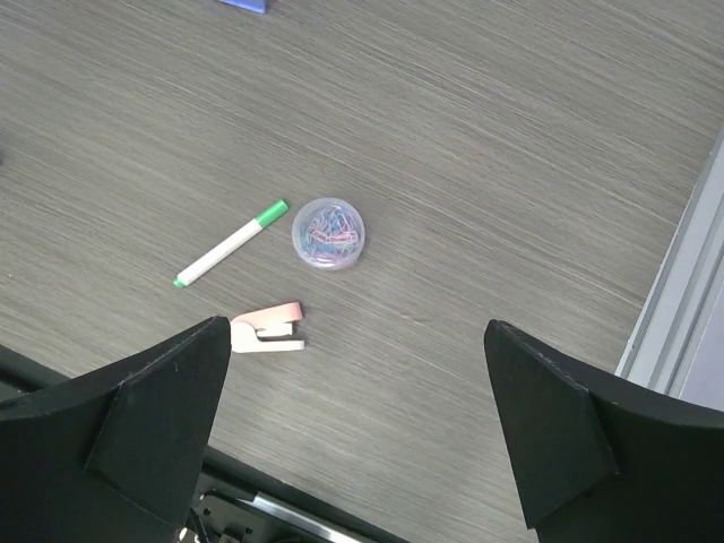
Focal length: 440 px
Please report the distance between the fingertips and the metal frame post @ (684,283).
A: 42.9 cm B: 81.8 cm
A
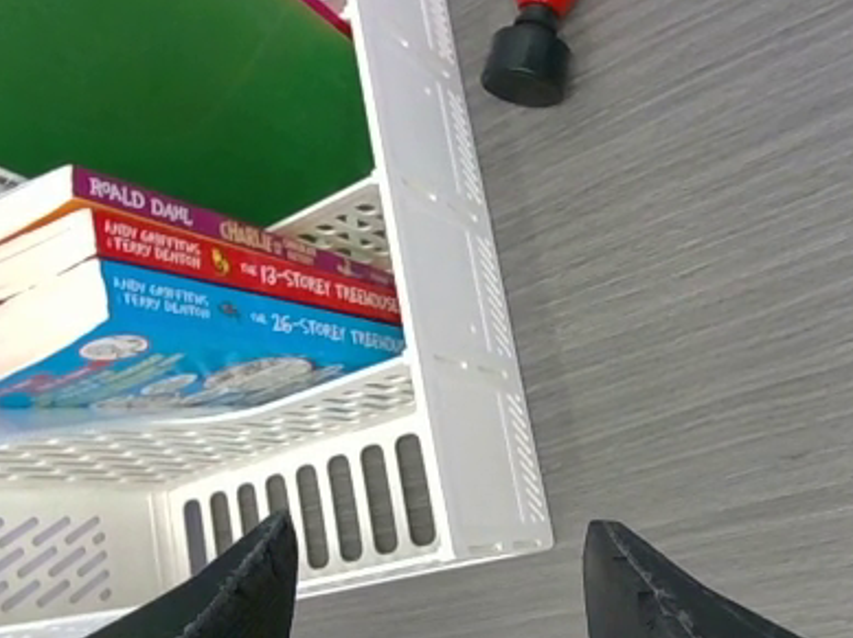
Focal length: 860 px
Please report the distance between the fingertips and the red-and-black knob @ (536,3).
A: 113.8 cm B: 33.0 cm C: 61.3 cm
B
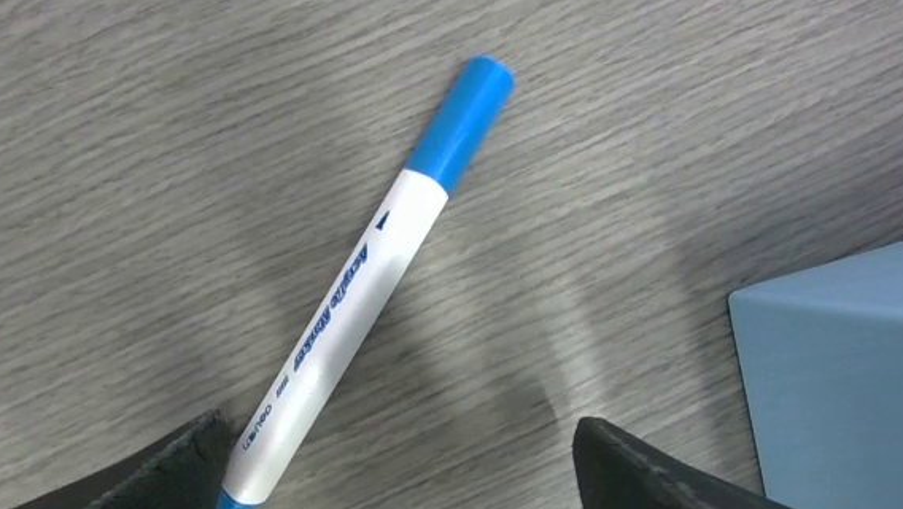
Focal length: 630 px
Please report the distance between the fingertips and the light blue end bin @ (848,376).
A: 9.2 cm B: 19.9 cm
A
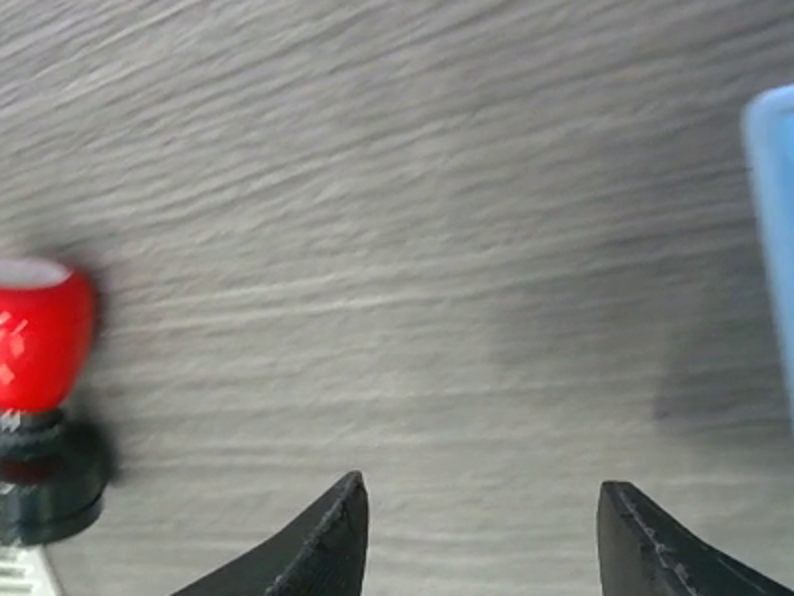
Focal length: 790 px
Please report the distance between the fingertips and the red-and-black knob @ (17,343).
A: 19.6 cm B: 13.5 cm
B
